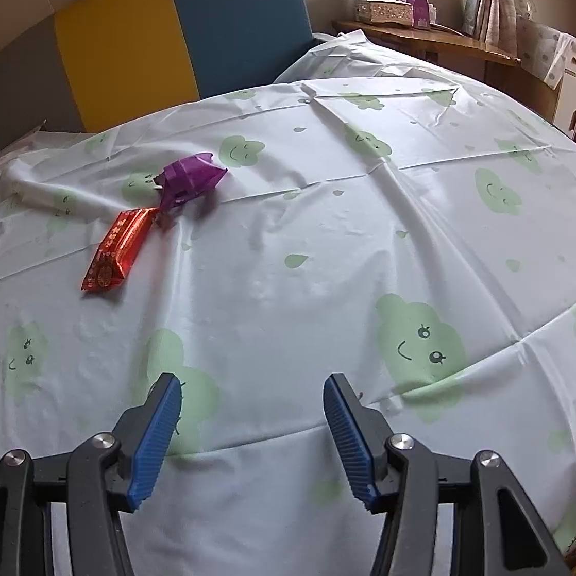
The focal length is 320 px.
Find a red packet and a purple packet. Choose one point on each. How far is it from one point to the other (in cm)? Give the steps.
Red packet: at (120, 251), depth: about 19.6 cm
Purple packet: at (189, 181), depth: about 22.0 cm
Gap in the image plane: about 6.9 cm
Depth gap = 22.0 - 19.6 = 2.4 cm
Straight-line distance = sqrt(gap in the image plane^2 + depth gap^2) = sqrt(6.9^2 + 2.4^2) = 7.3 cm
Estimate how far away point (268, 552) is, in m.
0.093
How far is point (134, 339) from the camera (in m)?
0.167
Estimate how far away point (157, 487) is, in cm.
11.5
